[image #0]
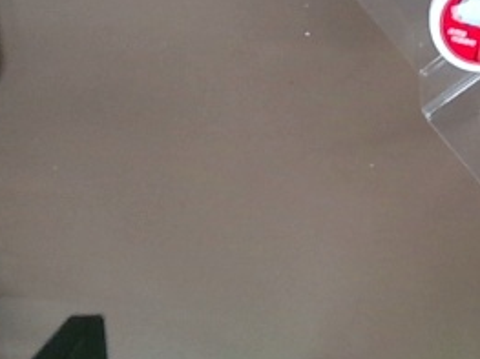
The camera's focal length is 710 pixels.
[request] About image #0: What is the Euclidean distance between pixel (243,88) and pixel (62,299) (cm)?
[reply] 29.0 cm.
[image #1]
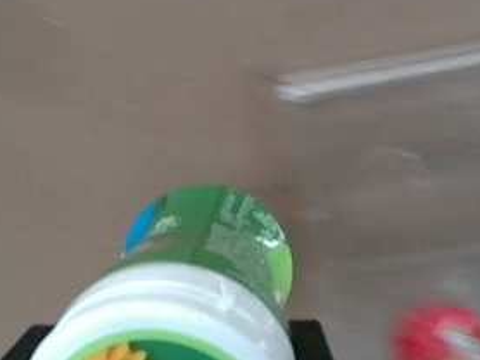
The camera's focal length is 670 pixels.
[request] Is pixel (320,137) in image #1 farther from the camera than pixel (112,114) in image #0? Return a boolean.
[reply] False
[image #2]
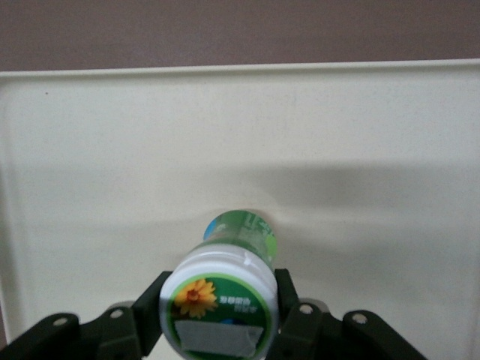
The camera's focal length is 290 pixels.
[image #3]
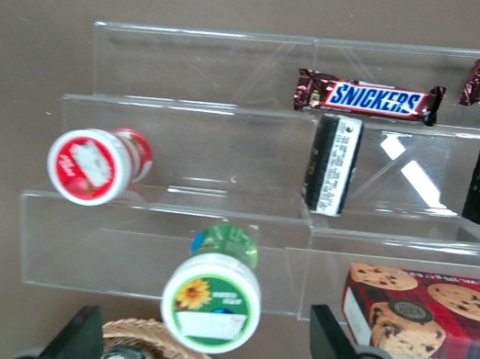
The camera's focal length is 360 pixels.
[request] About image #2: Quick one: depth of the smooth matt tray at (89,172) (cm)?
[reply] 21.4 cm.
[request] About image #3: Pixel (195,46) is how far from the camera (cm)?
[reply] 39.4 cm.
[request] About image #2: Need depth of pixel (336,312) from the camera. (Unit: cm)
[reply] 21.7 cm.
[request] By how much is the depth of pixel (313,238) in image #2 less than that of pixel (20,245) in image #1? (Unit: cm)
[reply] 24.8 cm.
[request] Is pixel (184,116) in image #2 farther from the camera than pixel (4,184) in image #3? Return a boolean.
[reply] False
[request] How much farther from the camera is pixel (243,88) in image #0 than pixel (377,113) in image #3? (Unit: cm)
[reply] 22.2 cm.
